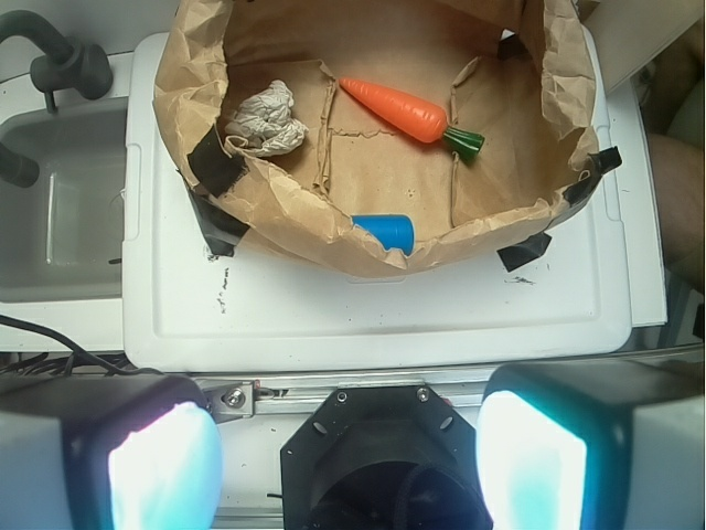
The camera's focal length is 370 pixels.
The sink @ (66, 221) and the white tray @ (387, 314) sit about 0.310 m from each other.
Of the sink @ (66, 221) and the carrot @ (402, 109), the camera is closer to the carrot.
From the viewpoint, the spot at (137, 351) is farther than the brown bag @ (331, 237) by approximately 0.114 m.
Measured point to point, the carrot @ (402, 109) and the brown bag @ (331, 237) are 0.165 m apart.
Along the camera's viewing axis, the spot at (694, 108) is 0.305 m out.
The distance separating the spot at (113, 295) and the spot at (137, 351) is roughly 0.060 m.
Between the spot at (570, 187) and the spot at (517, 253), the one more in the foreground is the spot at (570, 187).
